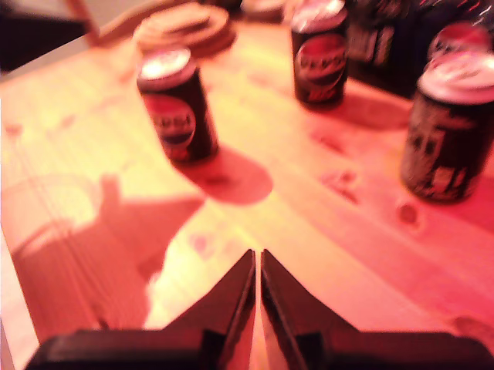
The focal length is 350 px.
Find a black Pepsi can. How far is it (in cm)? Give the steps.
Position in the image: (319, 23)
Edge pixels: (293, 52), (347, 50)
Span in the image = √((347 - 293)² + (52 - 50)²) = 54 px
Real span ≈ 6.1 cm
Distance = focal length × real span / span in the image = 350 × 6.1 / 54 = 39.5 cm
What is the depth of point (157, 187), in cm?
38.2
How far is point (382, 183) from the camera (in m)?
0.339
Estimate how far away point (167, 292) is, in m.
0.284
